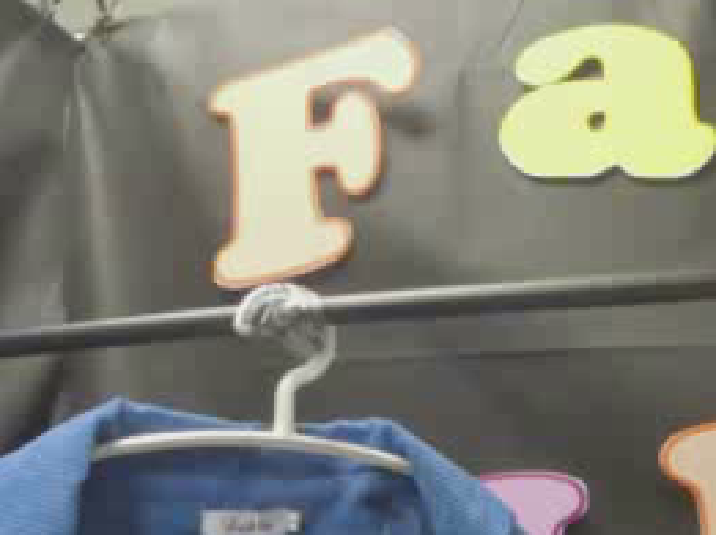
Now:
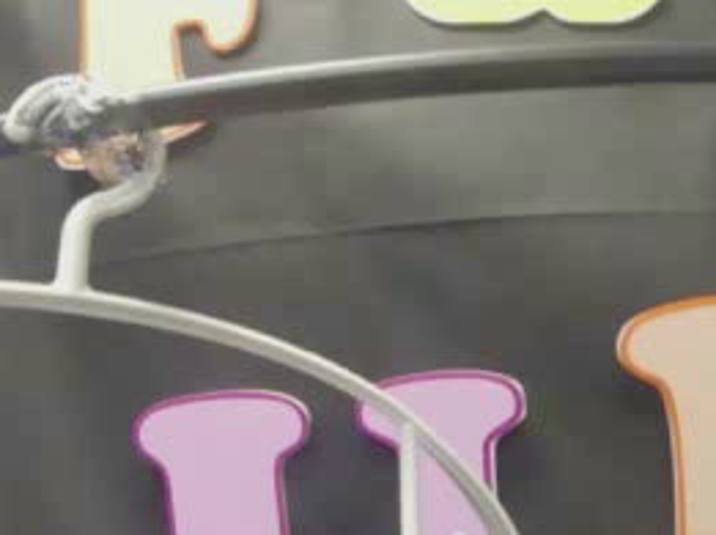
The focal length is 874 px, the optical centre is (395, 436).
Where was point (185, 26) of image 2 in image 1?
[321, 169]
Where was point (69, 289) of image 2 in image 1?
[283, 434]
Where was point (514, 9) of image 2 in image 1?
[592, 165]
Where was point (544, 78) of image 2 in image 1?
[585, 302]
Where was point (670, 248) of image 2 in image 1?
[711, 374]
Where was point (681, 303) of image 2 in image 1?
[713, 422]
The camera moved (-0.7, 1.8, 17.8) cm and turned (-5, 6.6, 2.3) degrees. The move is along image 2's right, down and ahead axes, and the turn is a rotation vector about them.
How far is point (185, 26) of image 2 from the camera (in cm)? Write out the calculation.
In image 1: (321, 169)
Lens distortion: too large to triangulate
Depth by eye: about 72.5 cm
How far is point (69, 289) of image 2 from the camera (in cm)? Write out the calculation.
In image 1: (283, 434)
Lens distortion: too large to triangulate
Depth by eye: about 26.5 cm
